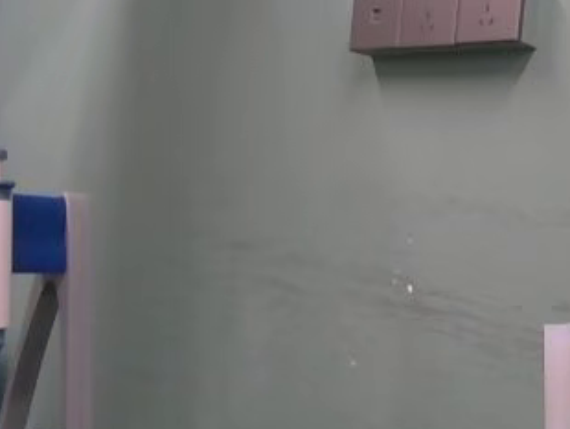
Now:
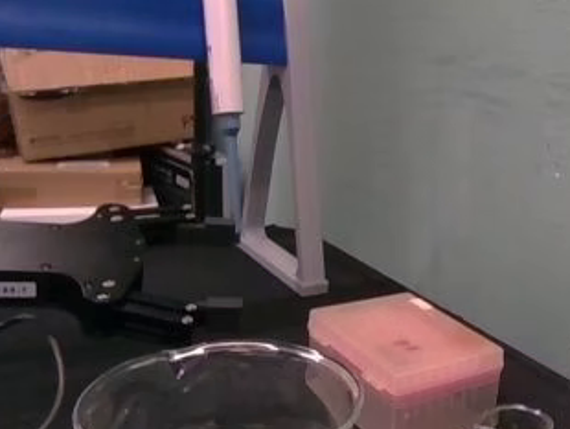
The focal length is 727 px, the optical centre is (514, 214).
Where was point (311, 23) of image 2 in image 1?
[96, 199]
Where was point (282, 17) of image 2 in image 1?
[63, 225]
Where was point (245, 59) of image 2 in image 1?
[16, 270]
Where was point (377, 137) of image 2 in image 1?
[164, 321]
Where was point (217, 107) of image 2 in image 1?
out of view
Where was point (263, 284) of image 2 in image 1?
out of view
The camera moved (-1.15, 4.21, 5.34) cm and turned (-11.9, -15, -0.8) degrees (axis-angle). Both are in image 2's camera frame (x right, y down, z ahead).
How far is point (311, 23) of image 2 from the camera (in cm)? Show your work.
Same point in image 1: (96, 199)
Lens distortion: small
Corrected for the turn = (96, 199) rotated by (11.9, 15, 0.8) degrees = (315, 50)
Shift in y = 50 − 23 = 27 px
Pixels from centre = 50 − 214 = -164 px
Depth = (focal length × move down − pixels from centre × move ahead) / shift = (727 × 4.21 − (-164) × 5.34) / 27 = (3060.67 − (-875.76)) / 27 = 3936.43 / 27 = 145.8 cm
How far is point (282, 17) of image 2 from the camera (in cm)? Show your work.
Same point in image 1: (63, 225)
Lens distortion: small
Corrected for the turn = (63, 225) rotated by (11.9, 15, 0.8) degrees = (290, 74)
Shift in y = 74 − 17 = 57 px
Pixels from centre = 74 − 214 = -140 px
Depth = (focal length × move down − pixels from centre × move ahead) / shift = (727 × 4.21 − (-140) × 5.34) / 57 = (3060.67 − (-747.6)) / 57 = 3808.27 / 57 = 66.8 cm
